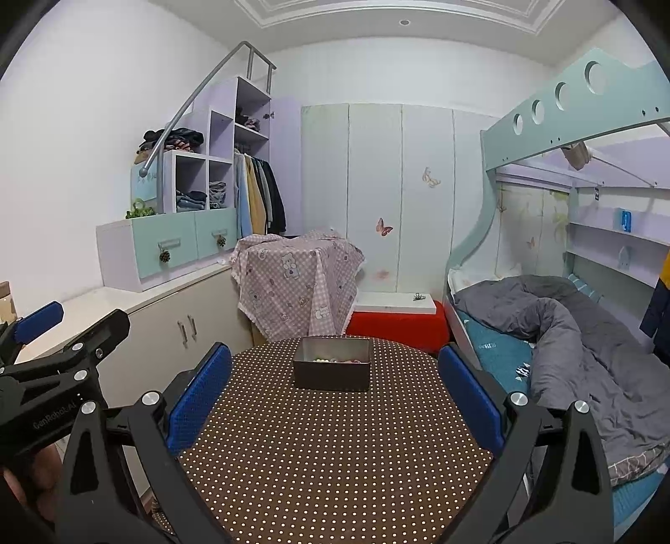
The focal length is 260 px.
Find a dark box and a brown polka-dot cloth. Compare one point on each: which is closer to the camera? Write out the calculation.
Dark box: pixel (326, 376), depth ≈ 45.3 cm
Brown polka-dot cloth: pixel (284, 463), depth ≈ 28.9 cm
Depths: 28.9 < 45.3
Closer: brown polka-dot cloth
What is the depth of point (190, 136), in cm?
102.6
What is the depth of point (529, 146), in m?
0.89
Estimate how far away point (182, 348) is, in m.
0.92
